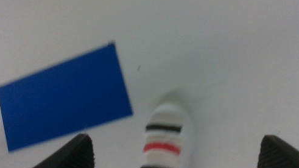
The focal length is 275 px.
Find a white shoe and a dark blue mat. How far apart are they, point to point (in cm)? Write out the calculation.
White shoe: pixel (166, 145), depth: about 27.5 cm
Dark blue mat: pixel (62, 95), depth: about 37.4 cm
Gap across the image: about 14.5 cm
Depth gap = 37.4 - 27.5 = 9.9 cm
Distance = sqrt(gap across the image^2 + depth gap^2) = sqrt(14.5^2 + 9.9^2) = 17.6 cm
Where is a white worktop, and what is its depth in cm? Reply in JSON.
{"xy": [257, 44], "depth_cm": 29.4}
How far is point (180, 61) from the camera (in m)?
0.322
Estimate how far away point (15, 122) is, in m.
0.402
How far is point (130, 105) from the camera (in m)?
0.338
